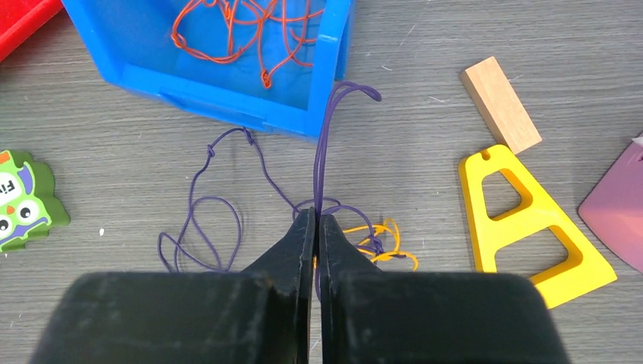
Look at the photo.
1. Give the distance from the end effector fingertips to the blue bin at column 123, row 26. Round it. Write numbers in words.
Seven inches.
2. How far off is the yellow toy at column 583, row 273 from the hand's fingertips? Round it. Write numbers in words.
Eight inches.
